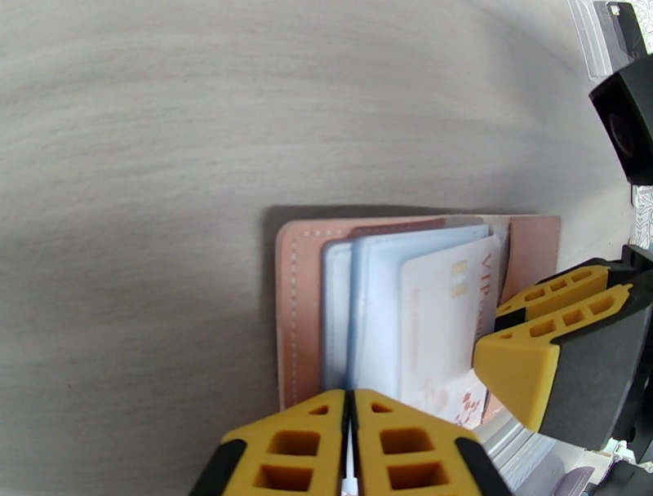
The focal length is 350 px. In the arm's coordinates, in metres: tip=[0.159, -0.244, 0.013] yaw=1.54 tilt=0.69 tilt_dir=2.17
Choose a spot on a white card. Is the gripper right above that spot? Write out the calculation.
White card: pixel (445, 327)
Where the gripper would land: (331, 395)
Gap right in the picture ~ 0.036 m
Gap up in the picture ~ 0.018 m
Picture right, in the arm's axes = (cos(yaw), sin(yaw)) = (cos(1.54), sin(1.54)) = (0.031, 1.000)
Picture up, in the arm's axes = (-sin(yaw), cos(yaw)) = (-1.000, 0.031)
Move = gap right * picture right + gap up * picture up = 0.036 * (0.031, 1.000) + 0.018 * (-1.000, 0.031) = (-0.017, 0.037) m
Target = tip + move = (0.159, -0.244) + (-0.017, 0.037) = (0.142, -0.207) m
Distance to move = sqrt((-0.017)**2 + 0.037**2) = 0.041 m
Lined up (within 0.02 m)? 0.041 >= 0.02, so no
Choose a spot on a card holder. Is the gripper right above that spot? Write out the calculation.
Card holder: pixel (299, 309)
Where the gripper would land: (331, 395)
Gap right in the picture ~ -0.013 m
Gap up in the picture ~ 0.032 m
Picture right, in the arm's axes = (cos(yaw), sin(yaw)) = (cos(1.54), sin(1.54)) = (0.031, 1.000)
Picture up, in the arm's axes = (-sin(yaw), cos(yaw)) = (-1.000, 0.031)
Move = gap right * picture right + gap up * picture up = -0.013 * (0.031, 1.000) + 0.032 * (-1.000, 0.031) = (-0.032, -0.012) m
Target = tip + move = (0.159, -0.244) + (-0.032, -0.012) = (0.127, -0.256) m
Distance to move = sqrt((-0.032)**2 + (-0.012)**2) = 0.034 m
Lined up (within 0.02 m)? 0.034 >= 0.02, so no
